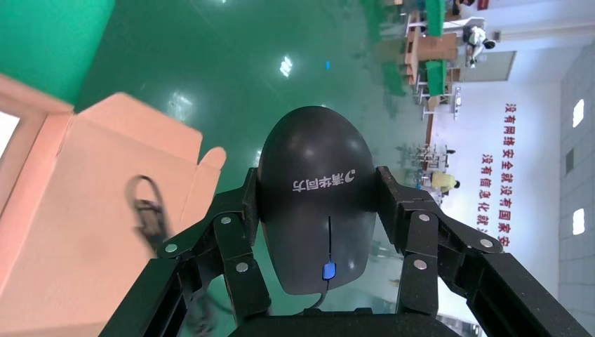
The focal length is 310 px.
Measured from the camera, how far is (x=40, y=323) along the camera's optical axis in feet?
1.021

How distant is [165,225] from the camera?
0.421 meters

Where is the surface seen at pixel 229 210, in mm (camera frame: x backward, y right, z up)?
(-120, -27, -15)

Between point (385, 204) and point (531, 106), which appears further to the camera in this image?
point (531, 106)

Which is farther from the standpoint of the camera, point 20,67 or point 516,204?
point 516,204

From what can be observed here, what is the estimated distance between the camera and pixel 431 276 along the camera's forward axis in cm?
8.6

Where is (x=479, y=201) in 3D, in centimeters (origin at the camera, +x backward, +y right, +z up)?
(-481.2, 285.0, -47.3)

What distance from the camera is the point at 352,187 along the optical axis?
0.137m

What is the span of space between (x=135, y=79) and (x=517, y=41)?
5796 millimetres

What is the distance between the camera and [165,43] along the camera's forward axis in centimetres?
50.3

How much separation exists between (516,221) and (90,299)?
552.1 cm

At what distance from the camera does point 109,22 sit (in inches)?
16.40

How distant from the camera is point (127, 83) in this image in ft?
1.461

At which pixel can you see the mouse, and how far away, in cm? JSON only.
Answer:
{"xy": [316, 211], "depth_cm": 13.4}

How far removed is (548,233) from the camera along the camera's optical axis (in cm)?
440.2

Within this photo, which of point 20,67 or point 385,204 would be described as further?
point 20,67

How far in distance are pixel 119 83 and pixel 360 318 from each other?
0.481 meters

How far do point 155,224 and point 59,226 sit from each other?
10.8cm
